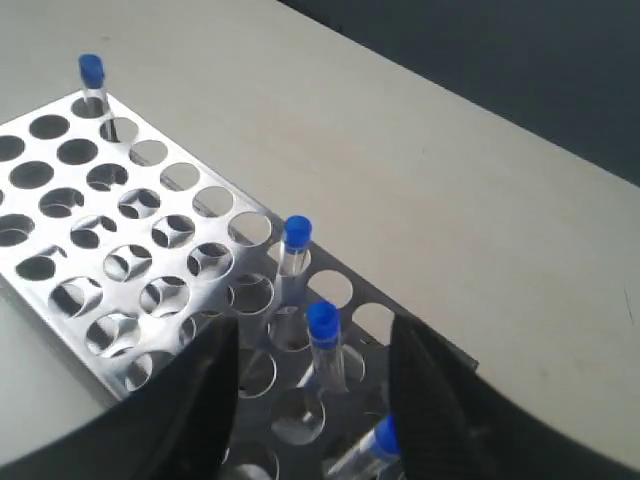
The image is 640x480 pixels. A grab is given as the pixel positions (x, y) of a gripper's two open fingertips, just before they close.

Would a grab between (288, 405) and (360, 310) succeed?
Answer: Yes

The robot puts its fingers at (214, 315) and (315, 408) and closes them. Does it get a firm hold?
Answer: No

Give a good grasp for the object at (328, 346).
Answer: [[296, 382], [345, 322]]

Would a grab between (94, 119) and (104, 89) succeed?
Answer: Yes

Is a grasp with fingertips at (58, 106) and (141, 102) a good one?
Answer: Yes

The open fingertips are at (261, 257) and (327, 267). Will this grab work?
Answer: Yes

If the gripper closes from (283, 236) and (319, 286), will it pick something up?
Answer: Yes

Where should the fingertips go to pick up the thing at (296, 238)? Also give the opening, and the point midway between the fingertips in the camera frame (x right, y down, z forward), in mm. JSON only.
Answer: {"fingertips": [[231, 280], [351, 247]], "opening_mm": 58, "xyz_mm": [-11, 20, 225]}

